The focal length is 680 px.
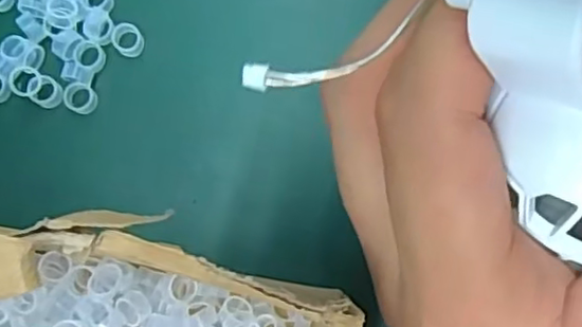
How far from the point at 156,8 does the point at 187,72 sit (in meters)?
0.022

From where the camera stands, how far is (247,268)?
0.630ft

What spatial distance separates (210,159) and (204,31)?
0.131ft

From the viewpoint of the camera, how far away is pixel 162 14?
213 mm

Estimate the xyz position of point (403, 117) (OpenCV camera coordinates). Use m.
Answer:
(0.019, -0.008, 0.115)

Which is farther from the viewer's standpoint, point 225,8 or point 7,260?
point 225,8

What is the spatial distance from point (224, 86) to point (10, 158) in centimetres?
6.7

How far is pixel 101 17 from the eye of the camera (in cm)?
21.0

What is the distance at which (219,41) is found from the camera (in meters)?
0.211

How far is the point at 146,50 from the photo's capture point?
21.1 cm

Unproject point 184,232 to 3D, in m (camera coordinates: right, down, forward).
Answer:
(-0.031, 0.020, 0.198)

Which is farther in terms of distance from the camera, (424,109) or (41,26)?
(41,26)

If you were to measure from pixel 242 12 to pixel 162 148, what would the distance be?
0.160 feet

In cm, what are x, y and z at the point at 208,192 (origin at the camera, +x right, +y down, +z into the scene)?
(-2.4, 0.8, 20.3)

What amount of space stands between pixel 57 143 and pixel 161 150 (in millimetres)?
31

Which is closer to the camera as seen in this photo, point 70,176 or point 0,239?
point 0,239

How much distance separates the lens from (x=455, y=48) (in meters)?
0.111

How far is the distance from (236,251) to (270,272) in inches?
0.46

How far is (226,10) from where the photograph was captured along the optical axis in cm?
21.3

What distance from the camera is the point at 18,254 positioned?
124mm

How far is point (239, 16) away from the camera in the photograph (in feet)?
0.696
